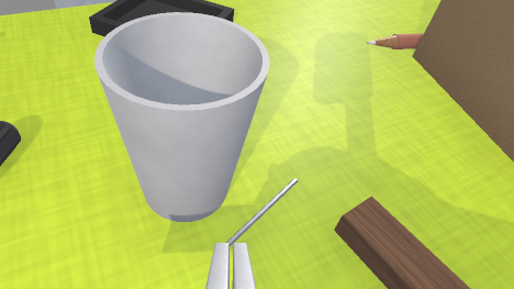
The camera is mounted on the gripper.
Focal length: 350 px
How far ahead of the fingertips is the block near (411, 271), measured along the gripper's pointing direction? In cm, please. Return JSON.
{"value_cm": 4.6}
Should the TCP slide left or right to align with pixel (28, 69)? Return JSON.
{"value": "left"}
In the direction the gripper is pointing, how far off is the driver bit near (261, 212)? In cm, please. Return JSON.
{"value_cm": 8.3}
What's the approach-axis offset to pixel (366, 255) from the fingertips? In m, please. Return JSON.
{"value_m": 0.061}
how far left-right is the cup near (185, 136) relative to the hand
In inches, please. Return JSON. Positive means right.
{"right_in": -0.7}
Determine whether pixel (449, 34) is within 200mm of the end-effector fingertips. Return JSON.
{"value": false}
